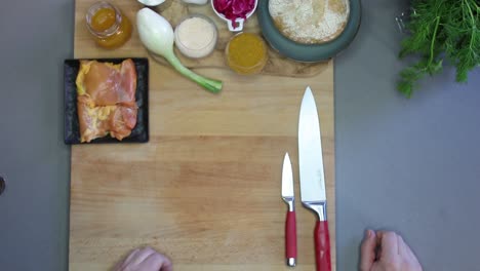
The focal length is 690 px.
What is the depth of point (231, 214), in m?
1.224
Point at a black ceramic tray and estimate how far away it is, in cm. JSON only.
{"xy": [140, 99], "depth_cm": 122.4}
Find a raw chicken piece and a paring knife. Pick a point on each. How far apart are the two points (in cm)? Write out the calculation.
Raw chicken piece: pixel (106, 100), depth ≈ 121.4 cm
Paring knife: pixel (290, 211), depth ≈ 120.4 cm
Difference in the image plane ≈ 38.0 cm
Depth difference = 121.4 - 120.4 = 1.0 cm
Distance = sqrt(difference in the image plane^2 + depth difference^2) = sqrt(38.0^2 + 1.0^2) = 38.0 cm
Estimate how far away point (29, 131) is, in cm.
127.9
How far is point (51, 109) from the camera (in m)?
1.280
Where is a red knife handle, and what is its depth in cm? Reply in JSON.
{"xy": [290, 235], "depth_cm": 119.7}
